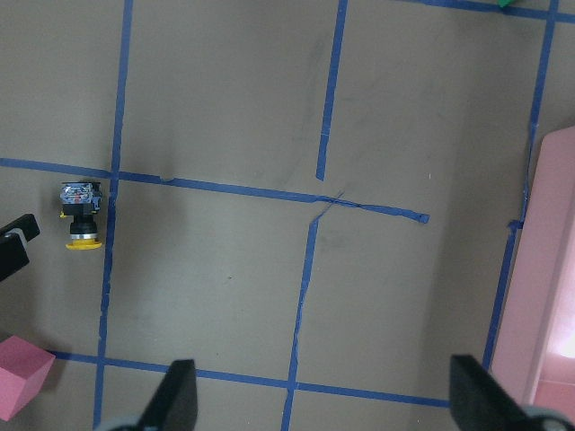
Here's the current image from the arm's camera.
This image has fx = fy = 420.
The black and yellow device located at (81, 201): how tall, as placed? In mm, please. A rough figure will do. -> Approx. 30 mm
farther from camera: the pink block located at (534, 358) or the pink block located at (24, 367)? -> The pink block located at (24, 367)
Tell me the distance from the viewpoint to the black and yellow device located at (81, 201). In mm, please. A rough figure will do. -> Approx. 473 mm
